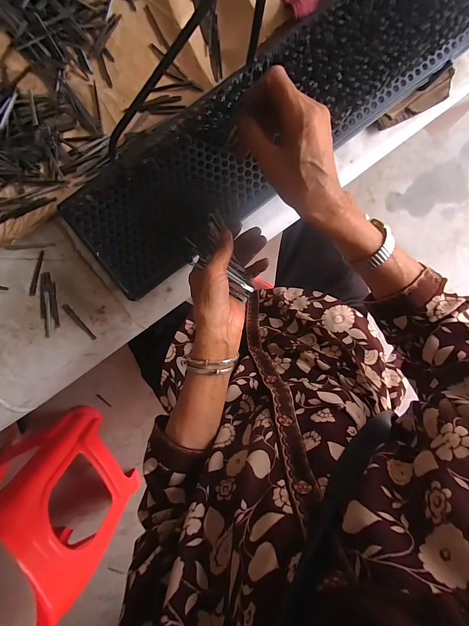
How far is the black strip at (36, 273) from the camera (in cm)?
42.0
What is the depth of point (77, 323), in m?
0.426
